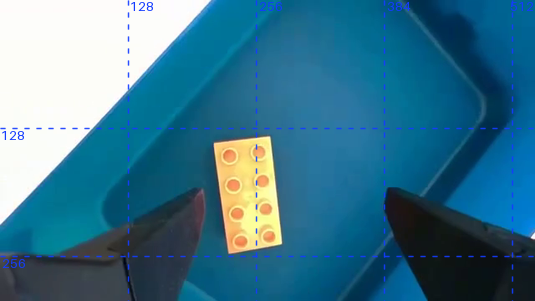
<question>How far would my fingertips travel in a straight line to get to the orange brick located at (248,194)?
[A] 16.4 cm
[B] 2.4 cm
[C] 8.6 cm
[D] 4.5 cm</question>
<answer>D</answer>
